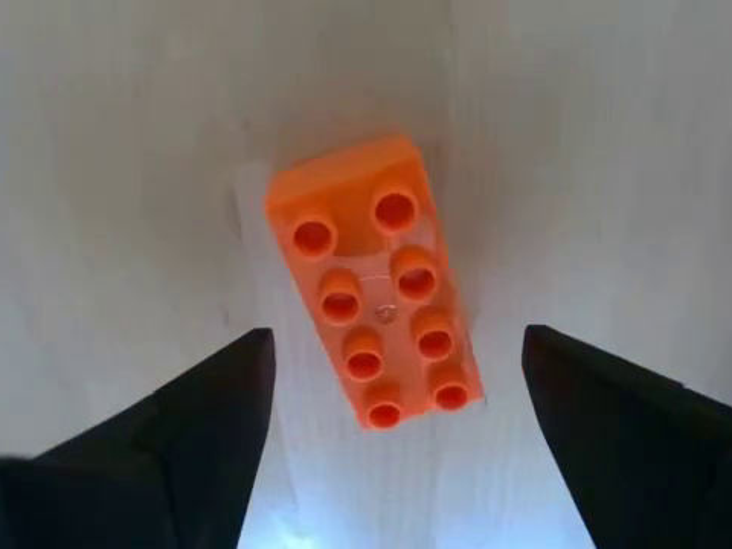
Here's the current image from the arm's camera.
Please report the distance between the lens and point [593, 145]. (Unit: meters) 0.113 meters
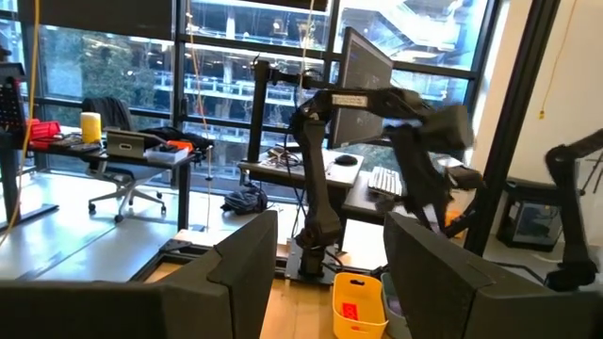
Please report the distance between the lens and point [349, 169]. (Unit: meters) 1.357 meters
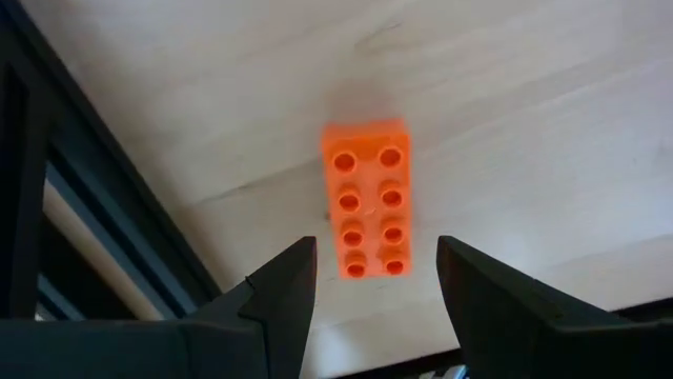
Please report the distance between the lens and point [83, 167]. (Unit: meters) 0.115 meters
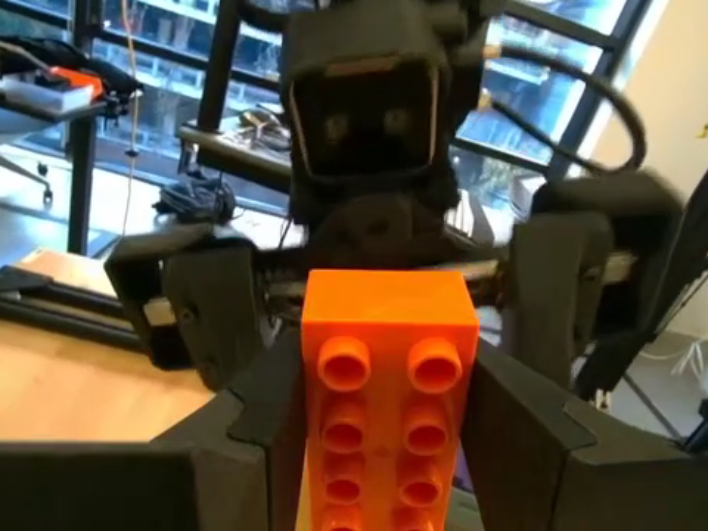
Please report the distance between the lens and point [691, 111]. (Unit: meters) 2.715 meters
